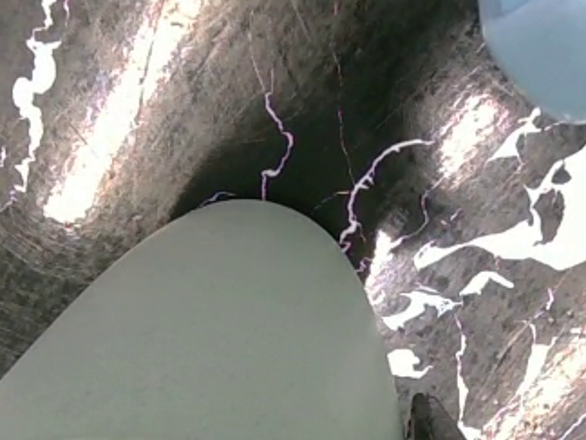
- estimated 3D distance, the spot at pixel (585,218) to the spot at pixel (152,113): 109 millimetres
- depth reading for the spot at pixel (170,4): 164 millimetres
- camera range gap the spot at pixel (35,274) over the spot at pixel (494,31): 117 millimetres
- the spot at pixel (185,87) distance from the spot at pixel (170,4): 18 millimetres
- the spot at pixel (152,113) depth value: 174 millimetres
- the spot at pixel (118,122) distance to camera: 176 millimetres
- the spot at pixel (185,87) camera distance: 171 millimetres
